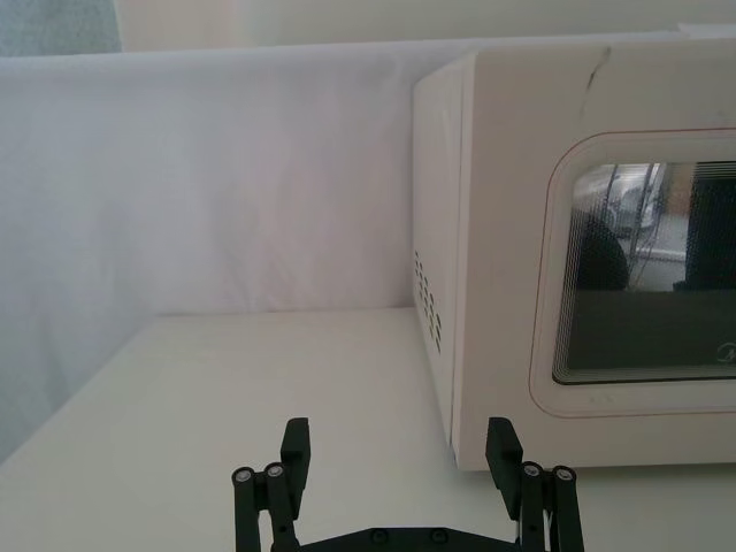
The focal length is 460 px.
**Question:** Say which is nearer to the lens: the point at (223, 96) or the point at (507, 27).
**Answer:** The point at (223, 96).

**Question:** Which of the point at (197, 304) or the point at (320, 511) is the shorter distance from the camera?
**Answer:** The point at (320, 511).

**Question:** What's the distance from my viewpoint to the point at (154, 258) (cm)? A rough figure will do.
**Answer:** About 53 centimeters.

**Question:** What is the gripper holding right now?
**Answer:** The gripper isn't holding anything; its jaws are open and empty.

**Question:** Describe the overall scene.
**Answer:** A white, microwave-like appliance with a dark, reflective window sits on the right side of a white tabletop, only partly in view. White cloth hangs behind the table, and the left part of the tabletop is empty. Two black gripper fingers reach in from the bottom of the view.

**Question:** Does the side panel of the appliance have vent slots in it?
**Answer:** Yes, there are small dark vent slots on its side panel.

